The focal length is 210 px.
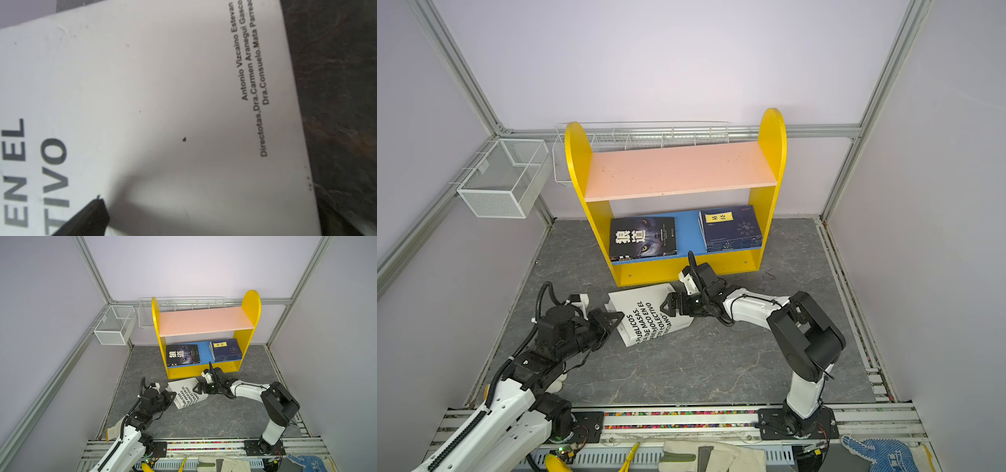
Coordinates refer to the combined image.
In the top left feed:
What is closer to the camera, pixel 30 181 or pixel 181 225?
pixel 181 225

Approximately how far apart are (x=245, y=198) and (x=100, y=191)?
0.067 metres

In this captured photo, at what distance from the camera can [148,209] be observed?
0.323 feet

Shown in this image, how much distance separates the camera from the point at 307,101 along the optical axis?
11.5 cm

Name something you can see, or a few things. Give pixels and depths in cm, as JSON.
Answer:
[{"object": "cover", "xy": [146, 72], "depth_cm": 9.3}]

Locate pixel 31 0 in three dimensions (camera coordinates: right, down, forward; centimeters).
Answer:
(-33.5, -23.7, 45.5)

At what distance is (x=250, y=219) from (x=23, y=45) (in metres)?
0.136

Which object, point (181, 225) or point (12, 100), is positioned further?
point (12, 100)

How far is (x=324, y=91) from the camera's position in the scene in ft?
0.356

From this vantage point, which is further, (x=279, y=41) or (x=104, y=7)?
(x=104, y=7)

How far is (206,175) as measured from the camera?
0.088 meters

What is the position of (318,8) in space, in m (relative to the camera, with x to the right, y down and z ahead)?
(0.073, -0.057, 0.106)

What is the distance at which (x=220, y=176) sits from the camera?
0.087 metres

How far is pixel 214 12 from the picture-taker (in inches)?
3.16

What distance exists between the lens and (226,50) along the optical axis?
8.1 cm

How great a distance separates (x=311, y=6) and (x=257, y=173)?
0.307 feet

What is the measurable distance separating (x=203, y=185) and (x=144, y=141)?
0.102ft

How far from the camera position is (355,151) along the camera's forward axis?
102 millimetres
